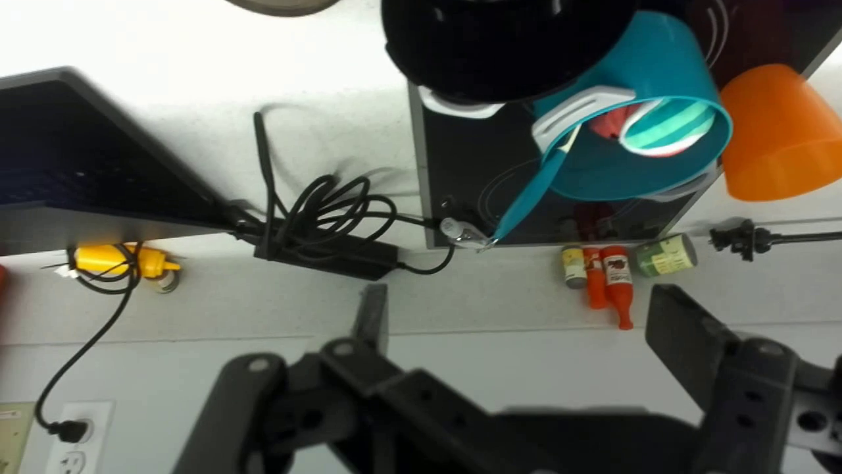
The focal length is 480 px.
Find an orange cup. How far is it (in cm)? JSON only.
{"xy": [779, 134], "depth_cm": 31.5}
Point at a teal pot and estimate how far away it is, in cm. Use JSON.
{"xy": [660, 66], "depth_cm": 27.0}
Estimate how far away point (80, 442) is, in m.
0.623
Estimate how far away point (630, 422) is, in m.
0.092
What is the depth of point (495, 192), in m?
0.512
